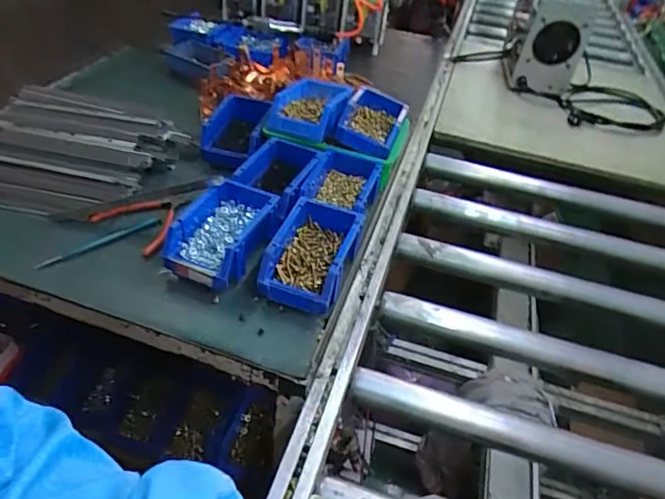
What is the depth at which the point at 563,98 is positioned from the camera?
1.30 m

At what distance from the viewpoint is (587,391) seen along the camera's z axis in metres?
0.96

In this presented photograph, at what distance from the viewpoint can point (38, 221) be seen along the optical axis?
0.74 metres

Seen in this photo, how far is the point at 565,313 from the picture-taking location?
1.00m

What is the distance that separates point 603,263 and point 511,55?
61.6 cm

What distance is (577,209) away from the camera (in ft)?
3.54

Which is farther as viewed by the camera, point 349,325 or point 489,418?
point 349,325

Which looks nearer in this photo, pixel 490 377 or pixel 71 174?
pixel 71 174

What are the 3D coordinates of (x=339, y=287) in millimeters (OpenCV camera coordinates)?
(10, 54, 685)

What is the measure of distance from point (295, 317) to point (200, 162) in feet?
1.42

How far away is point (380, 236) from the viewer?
0.83m

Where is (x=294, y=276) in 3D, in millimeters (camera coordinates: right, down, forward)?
(-53, 37, 679)

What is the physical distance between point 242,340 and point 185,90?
740mm

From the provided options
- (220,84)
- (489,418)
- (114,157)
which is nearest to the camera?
(489,418)

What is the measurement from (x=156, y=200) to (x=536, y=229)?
686 mm

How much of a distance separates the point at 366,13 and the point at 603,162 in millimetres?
708

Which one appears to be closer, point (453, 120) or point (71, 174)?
point (71, 174)

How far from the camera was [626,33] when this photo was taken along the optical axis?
178.1cm

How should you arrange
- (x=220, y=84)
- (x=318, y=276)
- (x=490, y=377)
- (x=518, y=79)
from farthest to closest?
1. (x=518, y=79)
2. (x=220, y=84)
3. (x=490, y=377)
4. (x=318, y=276)

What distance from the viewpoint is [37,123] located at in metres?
0.85

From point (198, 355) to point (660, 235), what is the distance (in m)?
0.97

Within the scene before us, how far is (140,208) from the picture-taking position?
0.77 m

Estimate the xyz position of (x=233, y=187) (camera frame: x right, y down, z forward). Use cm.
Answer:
(-15.3, -9.6, 75.3)
